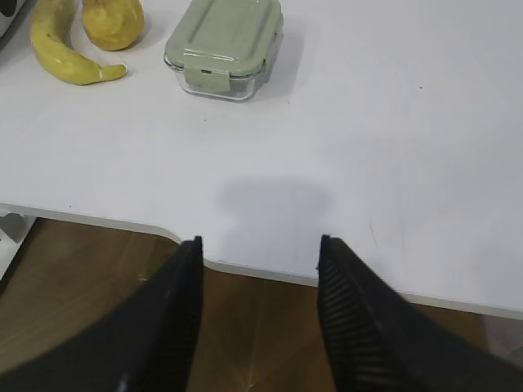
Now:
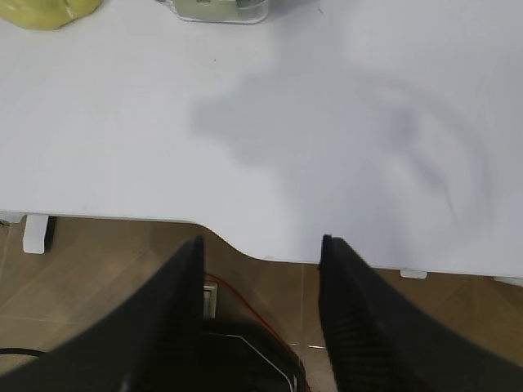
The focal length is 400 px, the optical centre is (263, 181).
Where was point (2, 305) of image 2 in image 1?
out of view
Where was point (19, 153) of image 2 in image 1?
[26, 161]
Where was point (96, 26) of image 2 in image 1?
[117, 88]
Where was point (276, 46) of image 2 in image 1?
[253, 117]
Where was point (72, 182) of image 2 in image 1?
[65, 187]
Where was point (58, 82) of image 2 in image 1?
[76, 118]
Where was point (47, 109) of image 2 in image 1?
[61, 134]
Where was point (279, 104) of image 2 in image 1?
[249, 153]
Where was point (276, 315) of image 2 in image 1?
out of view
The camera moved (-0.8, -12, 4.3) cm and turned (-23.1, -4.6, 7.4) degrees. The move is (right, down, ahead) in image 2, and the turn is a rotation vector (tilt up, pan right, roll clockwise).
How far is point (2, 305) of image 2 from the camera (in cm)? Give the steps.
Match in image 1: out of view, so can't triangulate
Estimated depth ~ 110.5 cm
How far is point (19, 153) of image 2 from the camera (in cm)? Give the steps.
Match in image 1: (26, 161)
Lens distortion: small
With the camera's turn undone = (26, 161) rotated by (23.1, 4.6, -7.4) degrees = (37, 24)
Shift in y = 24 - 153 = -129 px
Pixels from centre = 24 - 181 = -157 px
Depth = (focal length * move down - pixels from centre * move ahead) / shift = (400 * (-12) - (-157) * 4.3) / (-129) = (-4800 - (-675.1)) / (-129) = -4124.9 / (-129) = 32.0 cm
